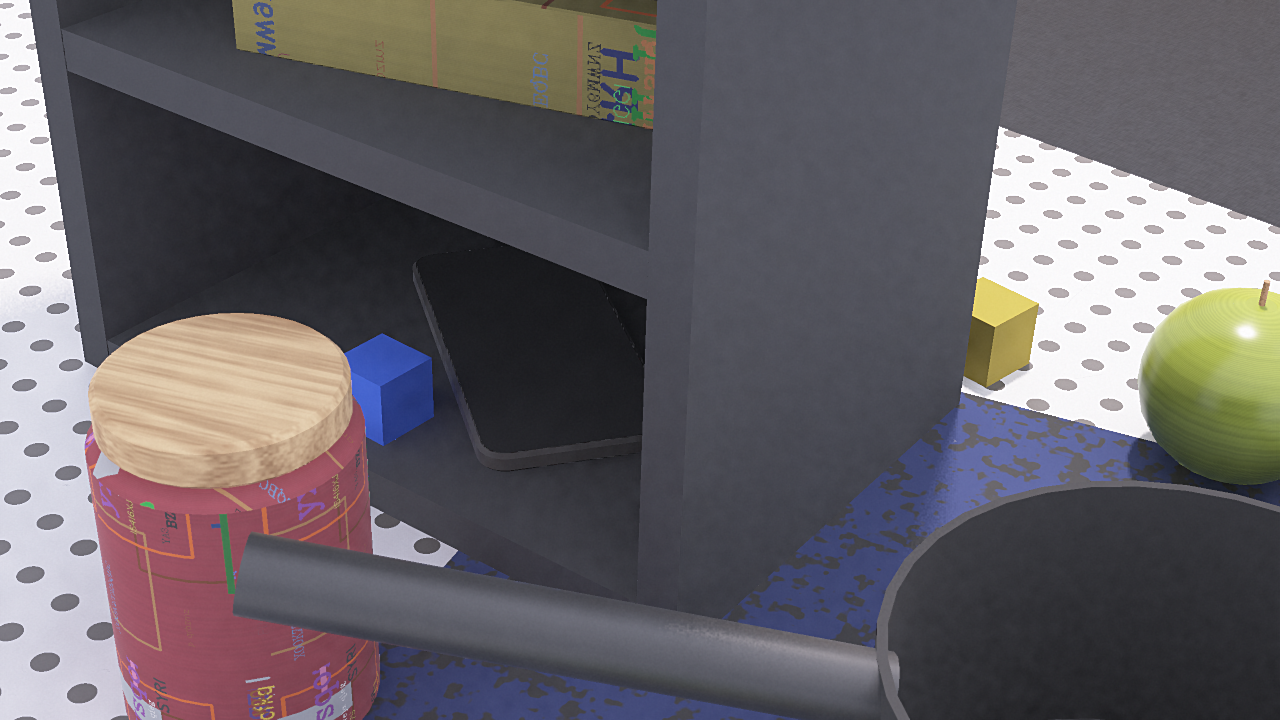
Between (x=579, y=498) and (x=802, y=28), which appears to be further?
(x=579, y=498)

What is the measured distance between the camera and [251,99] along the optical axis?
0.64 meters

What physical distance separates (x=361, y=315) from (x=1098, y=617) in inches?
13.49

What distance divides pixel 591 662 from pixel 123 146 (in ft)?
1.17

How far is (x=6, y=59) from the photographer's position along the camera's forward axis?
103.6 cm

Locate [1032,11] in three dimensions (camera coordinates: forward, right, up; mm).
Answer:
(3389, 719, 638)

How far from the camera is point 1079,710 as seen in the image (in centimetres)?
59.9

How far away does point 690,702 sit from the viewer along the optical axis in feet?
1.99

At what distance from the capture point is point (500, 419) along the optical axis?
70.1 cm

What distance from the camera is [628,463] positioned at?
693 millimetres

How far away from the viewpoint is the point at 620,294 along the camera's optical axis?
80.0 cm

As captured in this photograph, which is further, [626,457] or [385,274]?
[385,274]

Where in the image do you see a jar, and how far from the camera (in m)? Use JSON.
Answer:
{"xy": [192, 500], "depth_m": 0.516}

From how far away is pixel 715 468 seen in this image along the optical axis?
60.0cm

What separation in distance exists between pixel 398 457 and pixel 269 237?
0.554 feet

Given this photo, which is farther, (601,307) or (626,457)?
(601,307)

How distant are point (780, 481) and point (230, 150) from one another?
11.35 inches

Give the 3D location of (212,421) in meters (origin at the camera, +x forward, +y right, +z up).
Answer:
(0.518, -0.120, -0.017)

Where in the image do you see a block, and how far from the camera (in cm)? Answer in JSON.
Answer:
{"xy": [391, 387], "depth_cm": 68.9}
